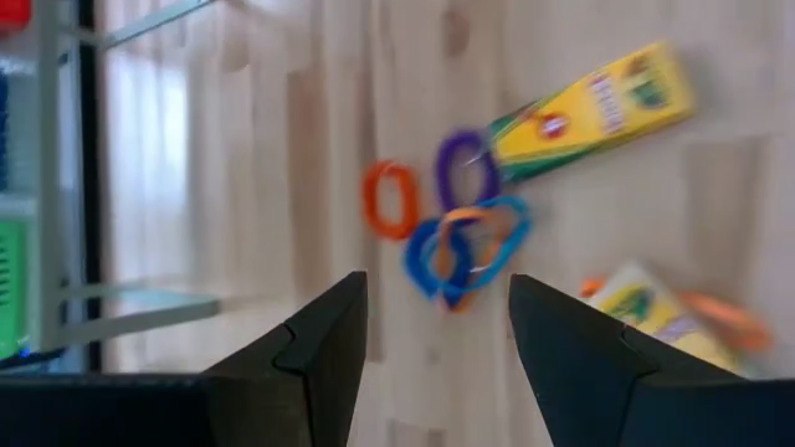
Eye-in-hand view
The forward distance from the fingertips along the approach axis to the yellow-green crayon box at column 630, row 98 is 115 mm.
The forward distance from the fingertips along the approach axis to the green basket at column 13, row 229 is 157 mm.
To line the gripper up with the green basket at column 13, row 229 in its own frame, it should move 275 mm to the left and 39 mm down.
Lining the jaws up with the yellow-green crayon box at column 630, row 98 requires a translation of 106 mm to the right and 47 mm up.
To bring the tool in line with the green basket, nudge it left.
